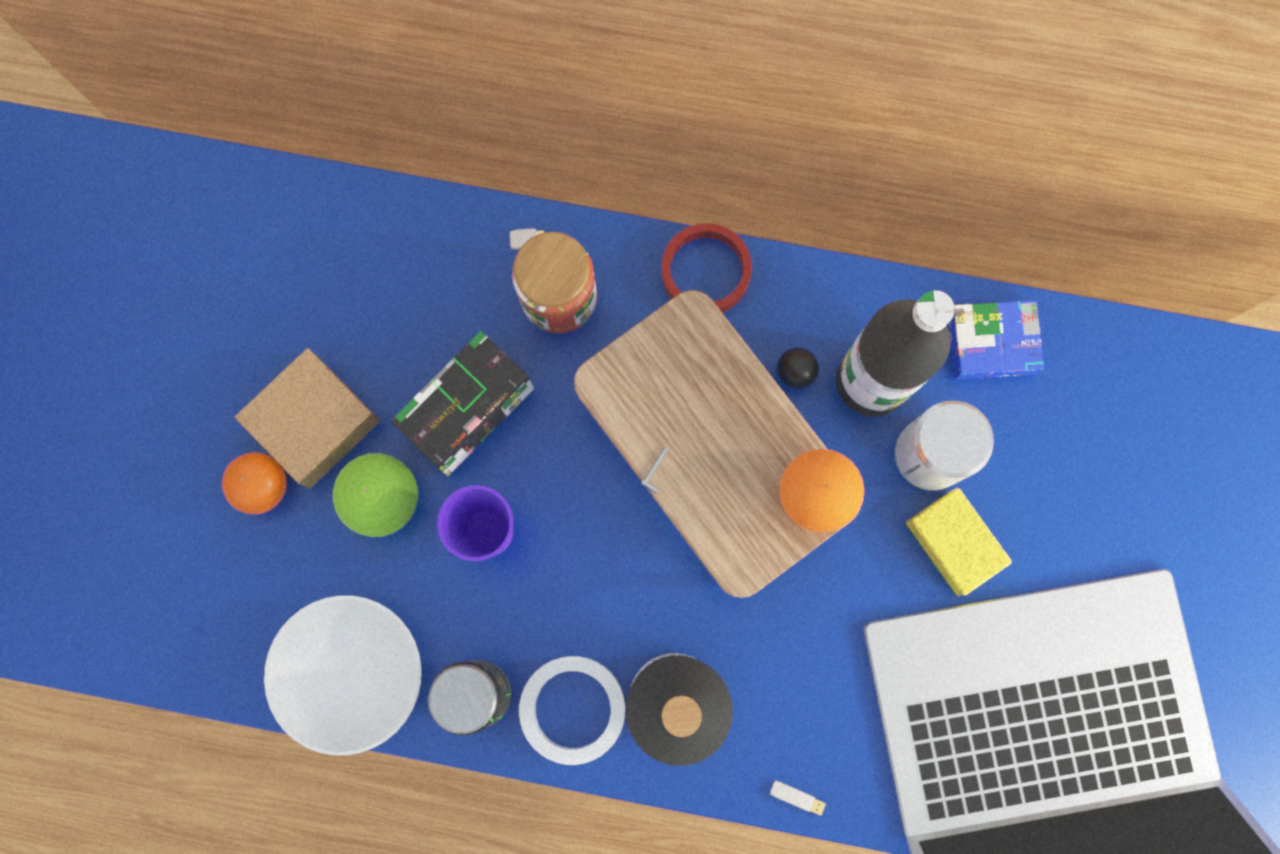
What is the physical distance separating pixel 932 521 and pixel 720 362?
0.264 metres

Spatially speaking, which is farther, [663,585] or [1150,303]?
[1150,303]

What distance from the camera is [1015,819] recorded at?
126.8 centimetres

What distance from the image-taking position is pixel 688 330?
1265 millimetres

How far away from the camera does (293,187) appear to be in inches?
54.72

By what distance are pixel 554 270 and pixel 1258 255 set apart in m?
0.905

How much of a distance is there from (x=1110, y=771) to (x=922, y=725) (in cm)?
18.7

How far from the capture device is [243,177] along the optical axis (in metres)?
1.392

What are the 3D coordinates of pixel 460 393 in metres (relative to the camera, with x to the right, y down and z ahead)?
(-0.175, -0.033, 1.277)

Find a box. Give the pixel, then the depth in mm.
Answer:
[307,419], 1302 mm

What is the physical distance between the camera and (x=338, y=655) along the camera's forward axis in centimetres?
130.8

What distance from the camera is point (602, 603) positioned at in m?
1.319

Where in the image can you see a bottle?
(678, 709)

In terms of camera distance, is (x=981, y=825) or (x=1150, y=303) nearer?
(x=981, y=825)

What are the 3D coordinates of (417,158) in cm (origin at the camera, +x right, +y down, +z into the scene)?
(-31.2, -37.7, 183.7)

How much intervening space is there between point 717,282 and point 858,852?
3.835 feet

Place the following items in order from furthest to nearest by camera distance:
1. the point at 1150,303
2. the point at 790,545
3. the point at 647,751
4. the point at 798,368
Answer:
the point at 1150,303
the point at 798,368
the point at 790,545
the point at 647,751

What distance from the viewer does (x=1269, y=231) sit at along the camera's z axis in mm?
1518

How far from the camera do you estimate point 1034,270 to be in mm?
1808
